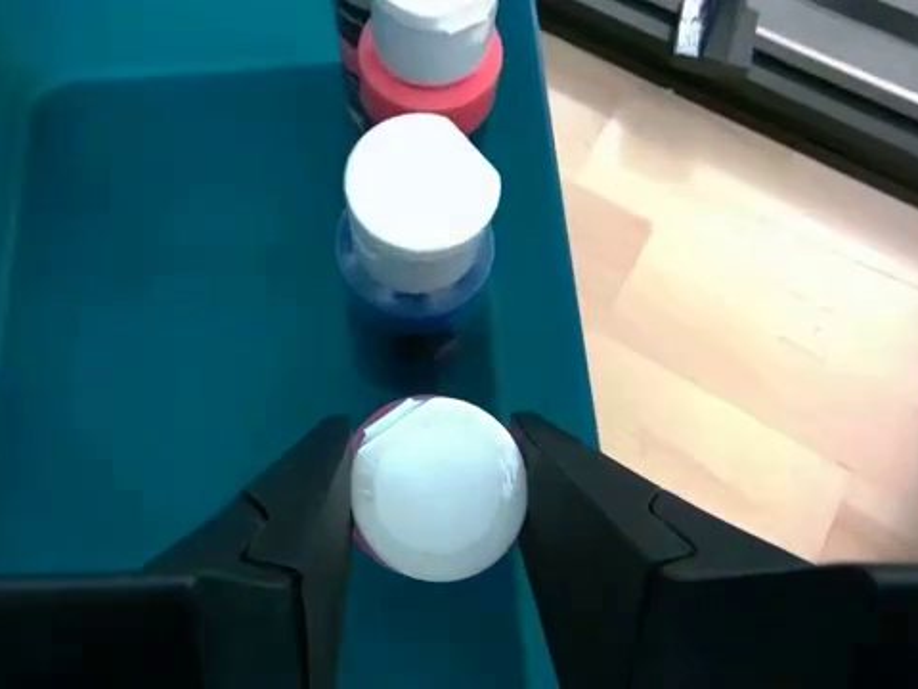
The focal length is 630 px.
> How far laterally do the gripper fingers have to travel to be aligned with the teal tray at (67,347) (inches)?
Left by 4.6 inches
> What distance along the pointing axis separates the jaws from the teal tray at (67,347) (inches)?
~3.9 inches
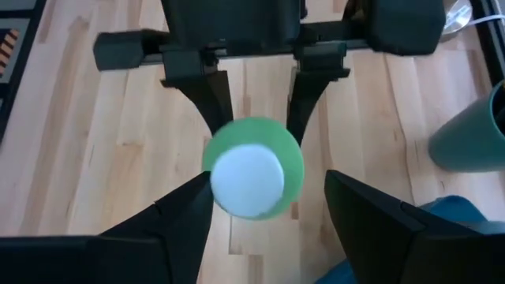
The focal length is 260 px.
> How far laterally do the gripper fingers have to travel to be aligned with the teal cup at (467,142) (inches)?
Right by 8.2 inches
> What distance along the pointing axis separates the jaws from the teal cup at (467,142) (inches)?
~5.7 inches
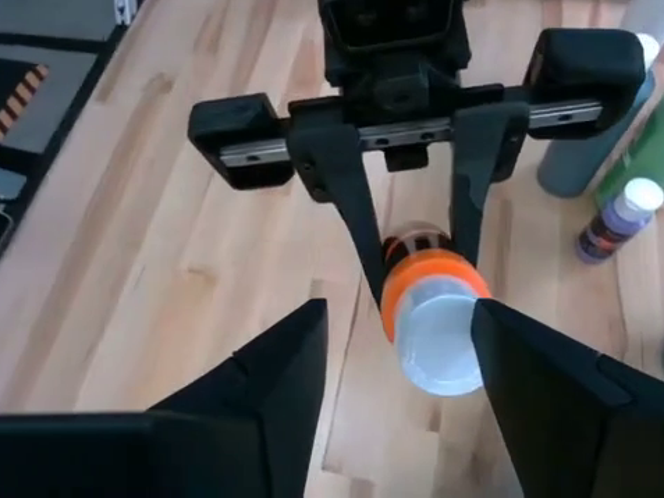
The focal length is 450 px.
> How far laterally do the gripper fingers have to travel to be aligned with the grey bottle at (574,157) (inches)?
Right by 6.5 inches
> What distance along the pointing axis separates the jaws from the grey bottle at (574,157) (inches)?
~11.6 inches
